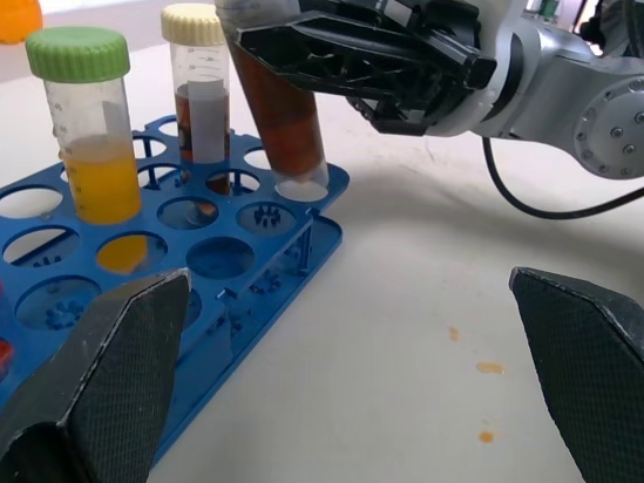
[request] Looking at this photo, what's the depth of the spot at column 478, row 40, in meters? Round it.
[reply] 0.20 m.
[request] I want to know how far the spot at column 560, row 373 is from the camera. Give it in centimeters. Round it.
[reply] 8 cm.
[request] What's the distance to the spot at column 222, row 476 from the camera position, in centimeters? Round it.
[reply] 16 cm.
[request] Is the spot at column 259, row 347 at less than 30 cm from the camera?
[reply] Yes.
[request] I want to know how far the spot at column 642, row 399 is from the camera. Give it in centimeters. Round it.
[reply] 6 cm.
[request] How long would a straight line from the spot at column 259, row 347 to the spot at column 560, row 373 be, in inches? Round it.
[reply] 6 in.
